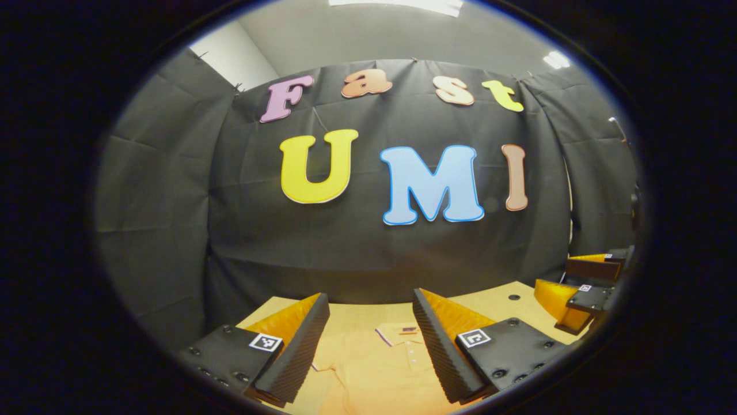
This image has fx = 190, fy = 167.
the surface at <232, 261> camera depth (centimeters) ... 69
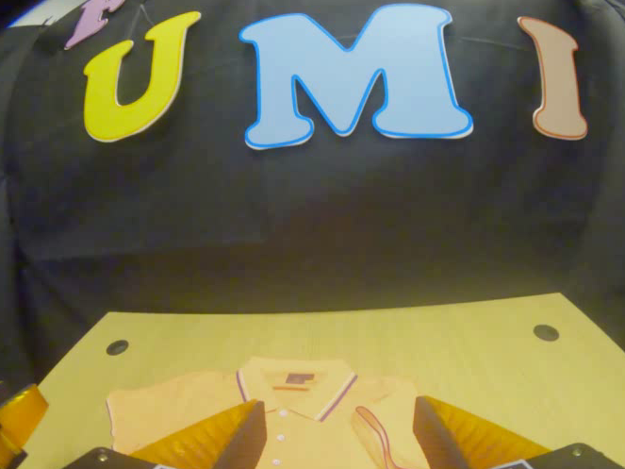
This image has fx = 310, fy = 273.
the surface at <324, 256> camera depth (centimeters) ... 52
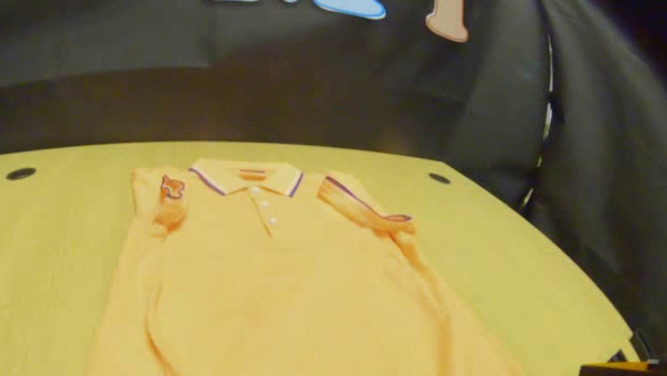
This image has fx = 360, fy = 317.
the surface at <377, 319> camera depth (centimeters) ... 30
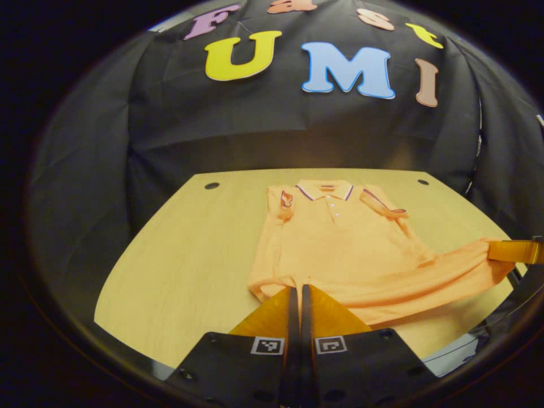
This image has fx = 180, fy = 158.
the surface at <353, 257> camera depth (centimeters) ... 29
